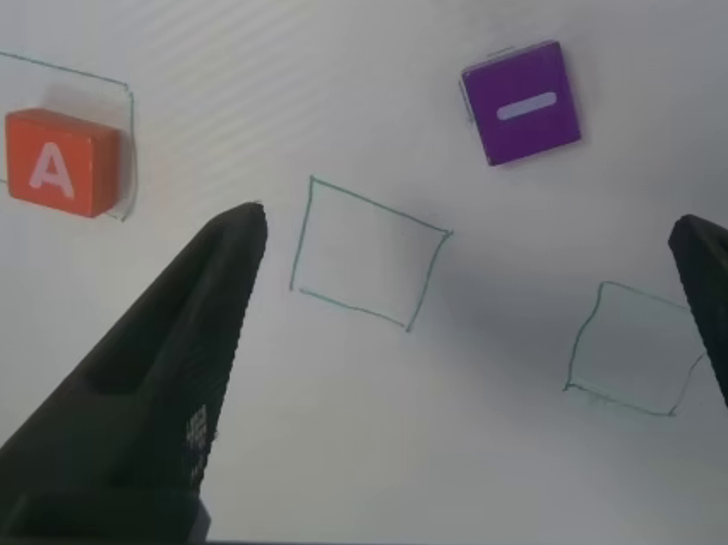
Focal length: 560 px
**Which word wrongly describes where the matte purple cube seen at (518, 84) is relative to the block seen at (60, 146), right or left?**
left

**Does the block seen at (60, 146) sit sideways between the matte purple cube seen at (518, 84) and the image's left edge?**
yes

